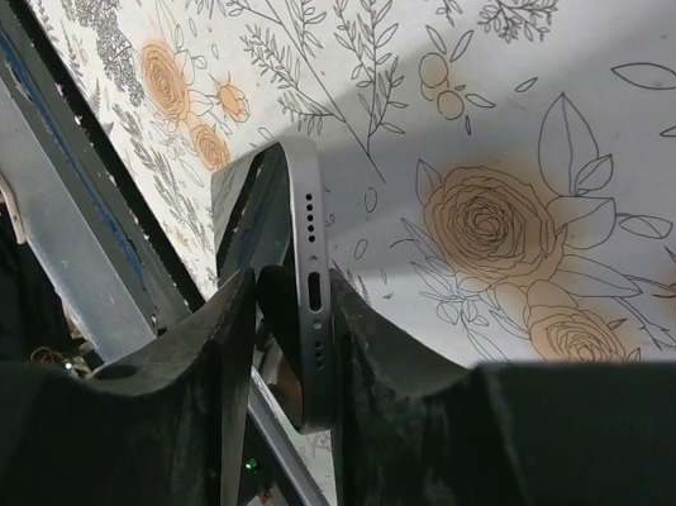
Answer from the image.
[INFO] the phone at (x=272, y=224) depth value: 0.131 metres
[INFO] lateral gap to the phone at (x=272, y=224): left: 0.003 metres
